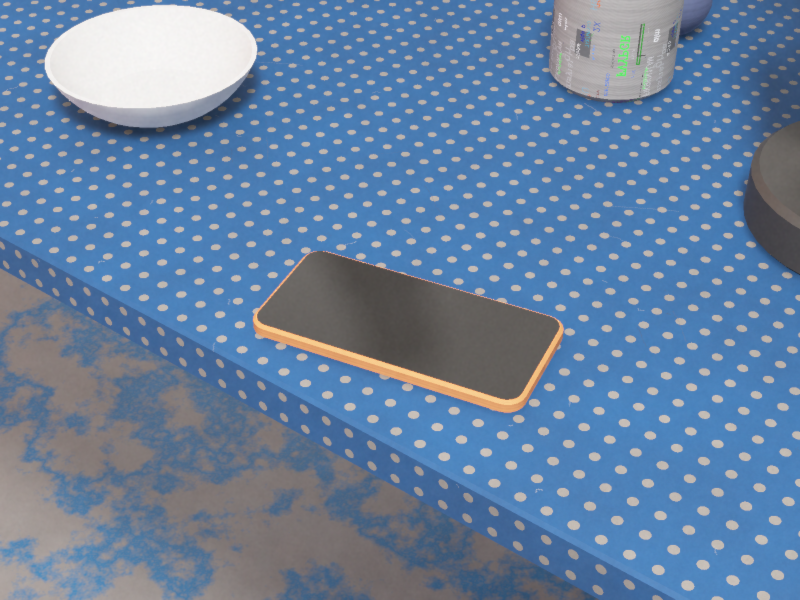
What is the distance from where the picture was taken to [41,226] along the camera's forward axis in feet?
2.558

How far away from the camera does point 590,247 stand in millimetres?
765

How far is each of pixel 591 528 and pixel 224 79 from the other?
428 millimetres

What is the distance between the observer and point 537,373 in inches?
26.46

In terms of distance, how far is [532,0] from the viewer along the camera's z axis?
3.282ft

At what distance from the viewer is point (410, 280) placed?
2.388 feet

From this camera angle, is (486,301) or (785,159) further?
(785,159)

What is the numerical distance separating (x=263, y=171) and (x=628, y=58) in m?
0.242

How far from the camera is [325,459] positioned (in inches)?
65.96

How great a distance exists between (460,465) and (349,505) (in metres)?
1.001

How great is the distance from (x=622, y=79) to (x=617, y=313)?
0.697 ft

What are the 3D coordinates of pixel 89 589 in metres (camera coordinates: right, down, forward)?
(-0.347, 0.324, 1.518)

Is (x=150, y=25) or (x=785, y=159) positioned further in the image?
(x=150, y=25)

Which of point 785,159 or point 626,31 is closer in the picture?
point 785,159

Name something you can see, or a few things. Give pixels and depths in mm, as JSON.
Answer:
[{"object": "phone", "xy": [411, 330], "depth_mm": 696}]

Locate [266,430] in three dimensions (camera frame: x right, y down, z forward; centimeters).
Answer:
(-16.9, 16.5, 171.4)

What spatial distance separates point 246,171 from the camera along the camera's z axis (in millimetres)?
824

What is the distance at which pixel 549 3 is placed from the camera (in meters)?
0.997
